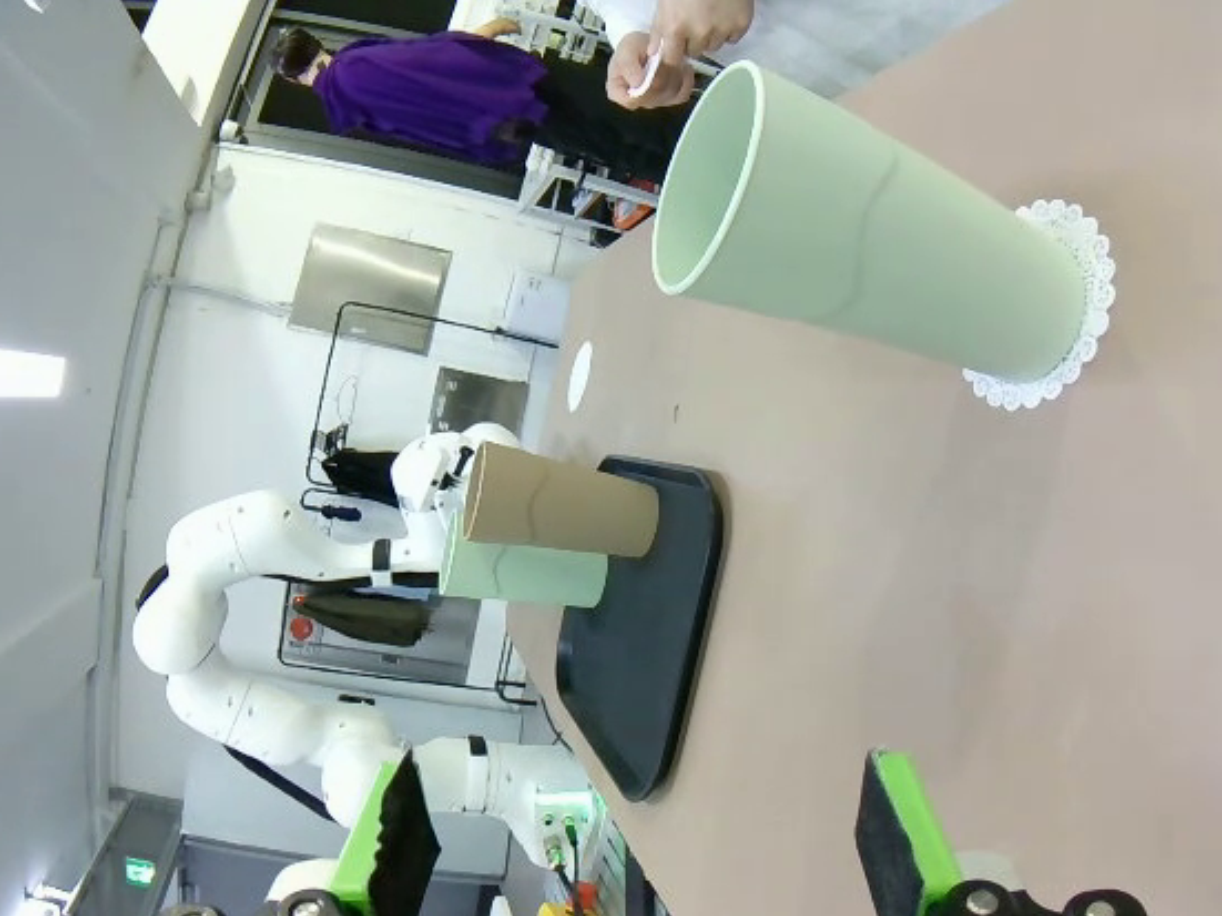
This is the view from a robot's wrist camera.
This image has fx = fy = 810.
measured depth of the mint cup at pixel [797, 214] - 23 cm
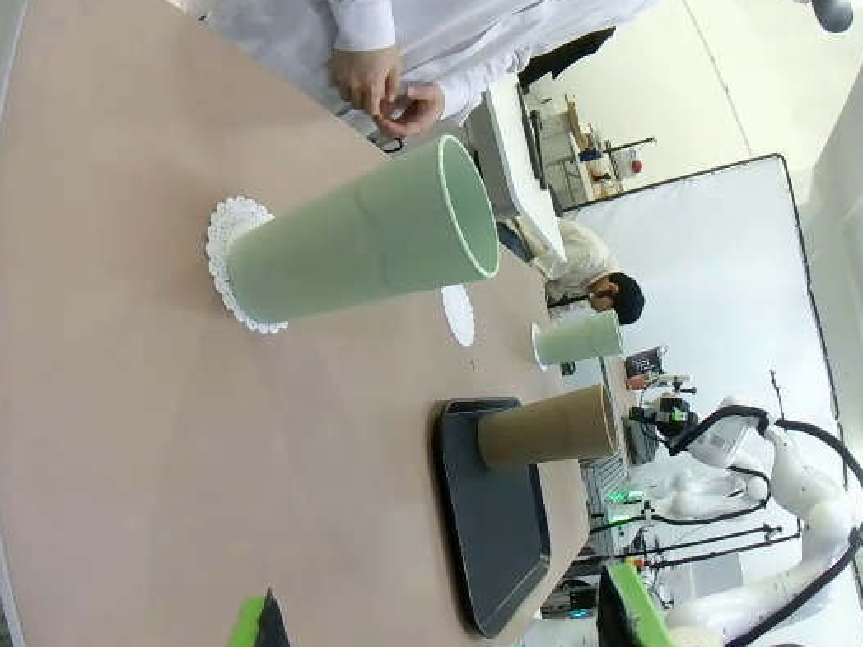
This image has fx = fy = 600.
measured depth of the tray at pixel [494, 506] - 71 cm
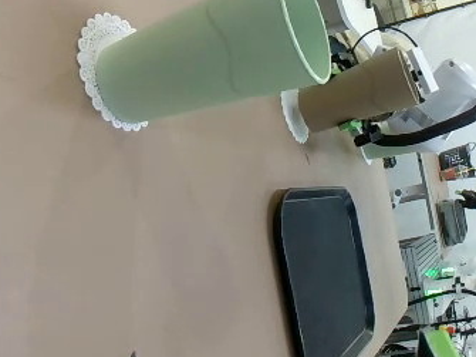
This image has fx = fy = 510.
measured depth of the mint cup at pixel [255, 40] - 31 cm
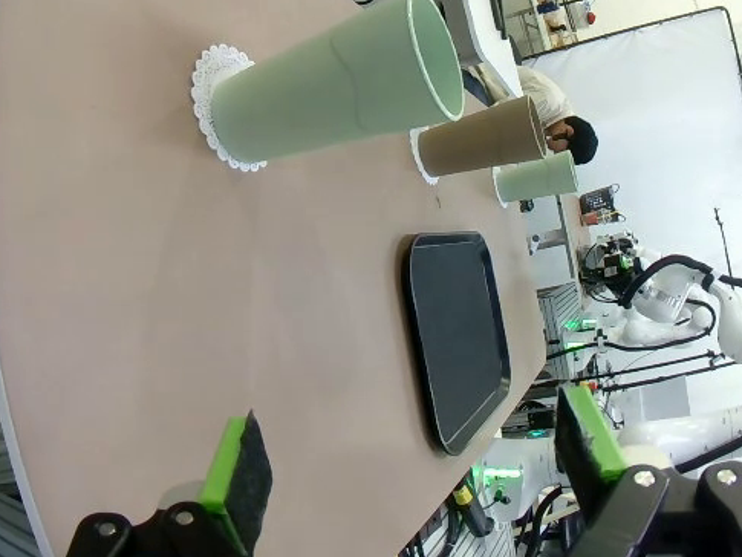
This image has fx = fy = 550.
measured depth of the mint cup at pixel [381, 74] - 31 cm
